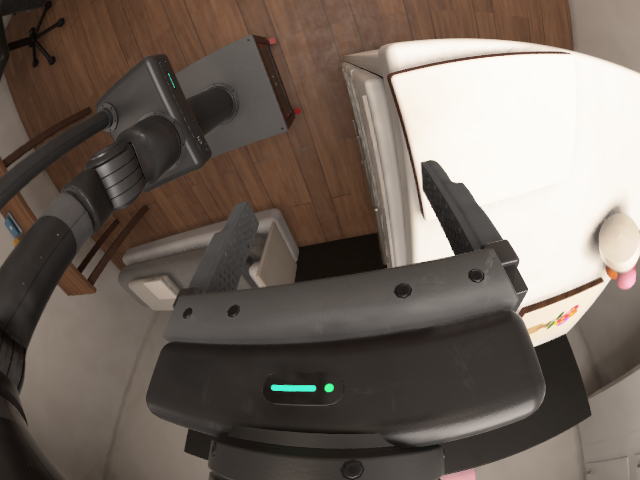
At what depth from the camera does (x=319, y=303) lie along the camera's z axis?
6.6cm

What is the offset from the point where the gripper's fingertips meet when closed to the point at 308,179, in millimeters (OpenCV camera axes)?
(-79, -341, 1342)

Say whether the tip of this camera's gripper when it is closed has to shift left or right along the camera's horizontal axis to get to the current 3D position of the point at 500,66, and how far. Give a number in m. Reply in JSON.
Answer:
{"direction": "right", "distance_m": 0.128}

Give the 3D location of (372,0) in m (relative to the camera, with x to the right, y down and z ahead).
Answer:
(0.250, -1.139, 0.778)

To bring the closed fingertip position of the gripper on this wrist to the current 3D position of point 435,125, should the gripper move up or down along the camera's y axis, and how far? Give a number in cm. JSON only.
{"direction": "up", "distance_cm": 5.9}

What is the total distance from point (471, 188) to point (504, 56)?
0.402 feet

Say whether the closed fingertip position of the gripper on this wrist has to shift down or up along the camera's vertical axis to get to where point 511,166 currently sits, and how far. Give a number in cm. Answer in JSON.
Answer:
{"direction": "up", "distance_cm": 3.9}

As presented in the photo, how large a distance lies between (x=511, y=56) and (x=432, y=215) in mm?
163

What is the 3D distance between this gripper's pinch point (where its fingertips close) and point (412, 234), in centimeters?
15.0

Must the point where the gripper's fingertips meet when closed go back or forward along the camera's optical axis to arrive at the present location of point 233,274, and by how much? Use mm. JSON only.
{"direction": "back", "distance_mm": 25}

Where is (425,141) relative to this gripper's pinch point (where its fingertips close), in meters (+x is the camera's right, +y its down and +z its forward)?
(0.074, -0.048, 0.021)

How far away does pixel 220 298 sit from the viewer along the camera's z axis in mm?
78

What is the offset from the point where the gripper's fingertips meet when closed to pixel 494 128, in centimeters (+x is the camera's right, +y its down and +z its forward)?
(13.5, -6.3, 0.4)

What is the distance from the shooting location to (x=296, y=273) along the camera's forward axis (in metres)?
1.673

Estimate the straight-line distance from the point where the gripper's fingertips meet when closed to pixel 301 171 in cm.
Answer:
136.6

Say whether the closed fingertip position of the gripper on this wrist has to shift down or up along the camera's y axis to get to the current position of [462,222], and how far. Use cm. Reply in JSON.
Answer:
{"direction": "down", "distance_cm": 2.2}

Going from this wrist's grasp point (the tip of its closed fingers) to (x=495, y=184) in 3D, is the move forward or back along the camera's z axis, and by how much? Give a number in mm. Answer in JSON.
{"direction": "forward", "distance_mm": 38}

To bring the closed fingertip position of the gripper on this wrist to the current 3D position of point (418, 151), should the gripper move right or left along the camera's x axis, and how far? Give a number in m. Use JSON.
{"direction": "right", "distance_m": 0.070}

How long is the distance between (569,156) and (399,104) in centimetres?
19.9

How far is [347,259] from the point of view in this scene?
1634mm
